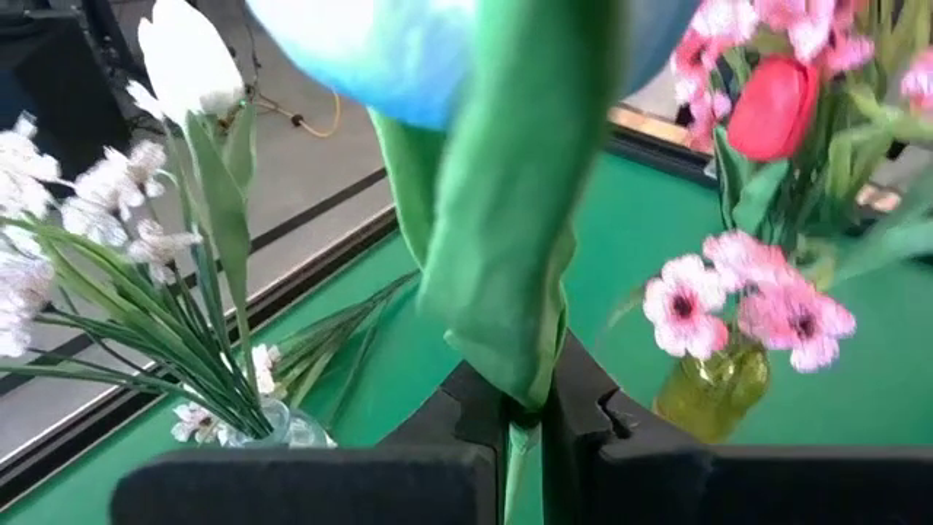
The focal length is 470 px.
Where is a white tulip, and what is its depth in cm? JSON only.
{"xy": [196, 79], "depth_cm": 19.8}
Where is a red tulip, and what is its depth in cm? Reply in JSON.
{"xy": [768, 123], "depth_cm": 19.9}
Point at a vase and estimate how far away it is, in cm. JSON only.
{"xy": [715, 388], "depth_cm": 34.9}
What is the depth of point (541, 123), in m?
0.056
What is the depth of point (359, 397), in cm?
42.4
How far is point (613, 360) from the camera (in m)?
0.475
